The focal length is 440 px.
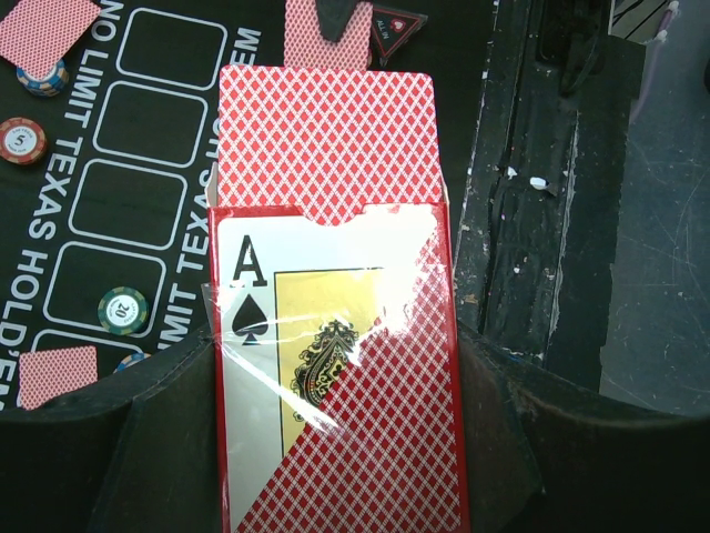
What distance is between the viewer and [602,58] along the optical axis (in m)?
0.450

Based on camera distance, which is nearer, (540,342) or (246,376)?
(246,376)

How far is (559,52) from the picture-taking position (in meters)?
0.444

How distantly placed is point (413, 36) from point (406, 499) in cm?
44.5

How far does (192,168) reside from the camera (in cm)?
40.0

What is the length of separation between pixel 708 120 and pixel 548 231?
22.0cm

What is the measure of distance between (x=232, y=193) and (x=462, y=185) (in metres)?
0.341

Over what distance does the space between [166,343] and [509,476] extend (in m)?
0.353

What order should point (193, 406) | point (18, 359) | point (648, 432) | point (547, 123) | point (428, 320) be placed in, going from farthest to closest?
point (547, 123)
point (18, 359)
point (428, 320)
point (193, 406)
point (648, 432)

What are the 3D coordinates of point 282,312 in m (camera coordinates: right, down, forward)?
(-0.016, 0.011, 0.110)

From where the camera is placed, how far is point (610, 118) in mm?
443

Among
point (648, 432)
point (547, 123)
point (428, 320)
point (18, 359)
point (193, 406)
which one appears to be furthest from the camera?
point (547, 123)

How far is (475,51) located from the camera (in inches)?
17.34

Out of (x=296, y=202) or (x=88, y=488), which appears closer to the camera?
(x=88, y=488)

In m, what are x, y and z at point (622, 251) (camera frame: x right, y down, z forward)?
(0.272, -0.018, 0.423)

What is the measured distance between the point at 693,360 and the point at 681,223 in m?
0.135

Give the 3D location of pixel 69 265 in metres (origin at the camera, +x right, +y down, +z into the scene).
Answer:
(-0.245, -0.004, 0.380)

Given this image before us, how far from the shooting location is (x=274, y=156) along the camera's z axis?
117 millimetres

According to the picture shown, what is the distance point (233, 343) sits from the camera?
4.23 inches

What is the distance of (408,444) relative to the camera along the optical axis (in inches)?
4.32

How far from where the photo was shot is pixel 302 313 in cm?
11.0

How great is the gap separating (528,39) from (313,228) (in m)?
0.454

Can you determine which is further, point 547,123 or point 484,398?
point 547,123
